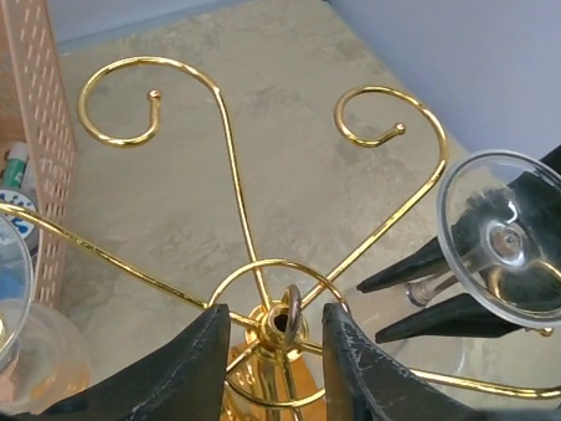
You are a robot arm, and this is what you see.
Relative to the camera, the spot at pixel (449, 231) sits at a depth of 172 mm.
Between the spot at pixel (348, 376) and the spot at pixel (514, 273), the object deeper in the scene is the spot at pixel (514, 273).
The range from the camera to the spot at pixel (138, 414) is 68 mm.
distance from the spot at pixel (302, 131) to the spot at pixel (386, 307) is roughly 445 mm
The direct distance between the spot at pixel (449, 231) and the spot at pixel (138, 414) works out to 134 mm.
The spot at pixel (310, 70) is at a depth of 716 mm.
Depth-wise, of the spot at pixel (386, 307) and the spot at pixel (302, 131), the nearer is the spot at pixel (386, 307).
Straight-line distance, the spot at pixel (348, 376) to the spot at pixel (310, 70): 672 mm.
